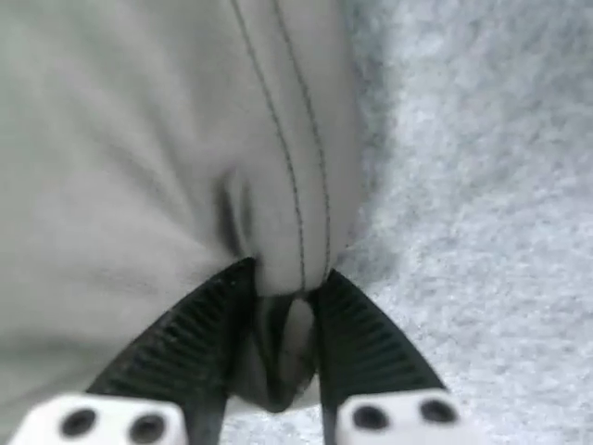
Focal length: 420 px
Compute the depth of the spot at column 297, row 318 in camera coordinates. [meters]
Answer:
0.115
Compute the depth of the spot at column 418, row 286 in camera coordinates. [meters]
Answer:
0.132
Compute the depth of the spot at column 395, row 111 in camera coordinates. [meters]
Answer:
0.104
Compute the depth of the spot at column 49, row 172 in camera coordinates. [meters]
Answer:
0.118
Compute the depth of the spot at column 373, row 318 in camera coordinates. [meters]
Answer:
0.105
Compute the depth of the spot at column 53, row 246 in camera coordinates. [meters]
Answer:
0.128
